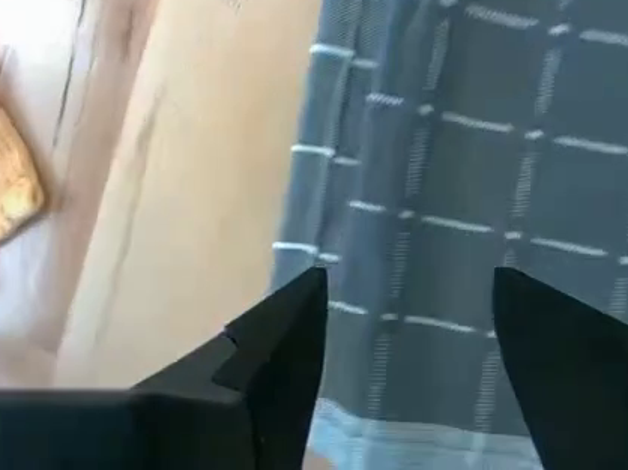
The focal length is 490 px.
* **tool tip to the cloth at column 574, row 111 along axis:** 5.3 cm
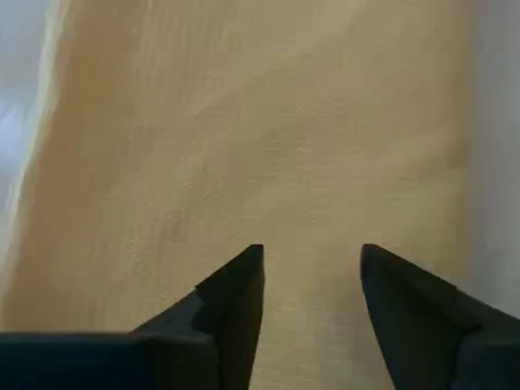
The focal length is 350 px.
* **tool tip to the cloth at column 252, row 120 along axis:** 5.9 cm
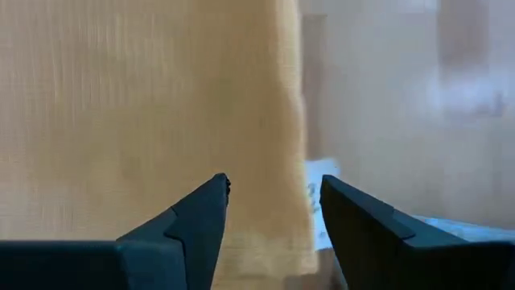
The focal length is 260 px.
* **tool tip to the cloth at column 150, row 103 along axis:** 4.3 cm
